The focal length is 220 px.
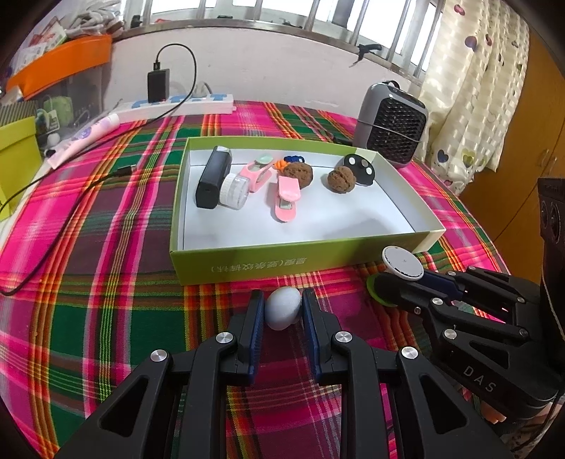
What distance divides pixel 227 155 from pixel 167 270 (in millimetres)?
116

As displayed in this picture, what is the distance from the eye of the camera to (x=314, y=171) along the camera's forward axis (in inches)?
9.71

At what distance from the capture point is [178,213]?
0.135 meters

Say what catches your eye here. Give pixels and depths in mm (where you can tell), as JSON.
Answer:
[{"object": "green box", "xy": [247, 263], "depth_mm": 124}, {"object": "clear jar", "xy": [234, 190]}, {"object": "black power bank", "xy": [213, 180], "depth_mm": 158}, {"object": "pale blue egg", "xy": [282, 307], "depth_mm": 106}]

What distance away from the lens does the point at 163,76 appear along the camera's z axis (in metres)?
0.266

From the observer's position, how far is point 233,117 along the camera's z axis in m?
0.337

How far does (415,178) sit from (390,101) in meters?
0.159

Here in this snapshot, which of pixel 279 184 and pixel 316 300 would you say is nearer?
pixel 316 300

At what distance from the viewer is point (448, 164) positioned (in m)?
0.588

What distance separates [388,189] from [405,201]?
3.2 cm

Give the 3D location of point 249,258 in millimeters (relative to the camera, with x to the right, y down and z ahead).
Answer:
(-19, 10, 120)

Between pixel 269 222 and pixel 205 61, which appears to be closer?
pixel 269 222

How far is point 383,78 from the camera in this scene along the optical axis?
479 millimetres

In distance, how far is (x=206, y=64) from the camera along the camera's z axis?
1.243ft

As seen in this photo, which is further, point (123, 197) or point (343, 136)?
point (343, 136)

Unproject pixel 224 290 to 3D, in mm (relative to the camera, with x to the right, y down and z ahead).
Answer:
(-37, 32, 133)

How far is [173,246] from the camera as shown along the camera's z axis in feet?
0.351

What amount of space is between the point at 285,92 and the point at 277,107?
111 mm
